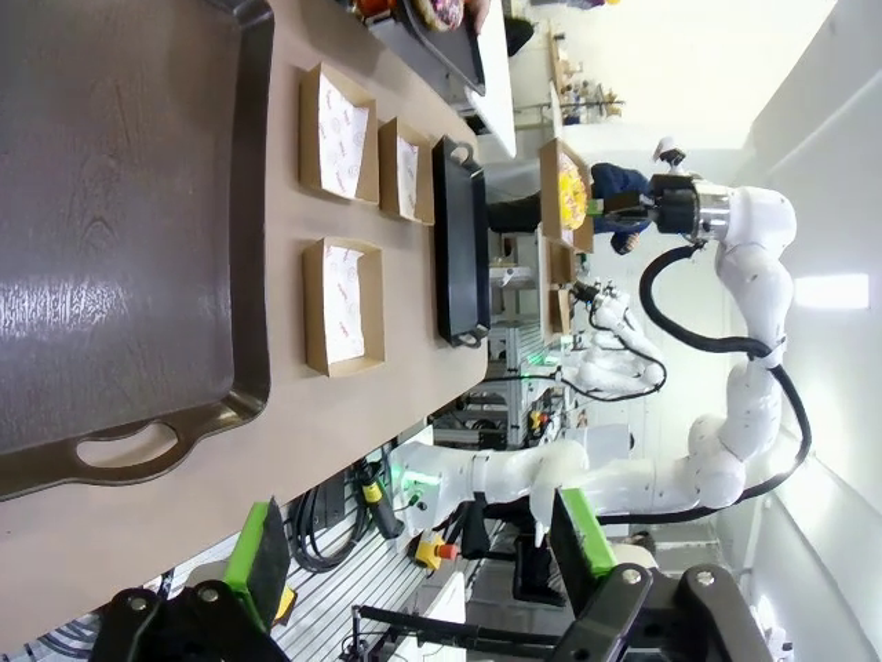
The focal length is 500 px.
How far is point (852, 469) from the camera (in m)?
1.85
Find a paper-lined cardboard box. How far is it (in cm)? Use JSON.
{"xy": [323, 283], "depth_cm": 48.1}
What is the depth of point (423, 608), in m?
1.08
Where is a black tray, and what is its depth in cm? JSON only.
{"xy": [460, 193], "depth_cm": 97.6}
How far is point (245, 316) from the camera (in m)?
0.40
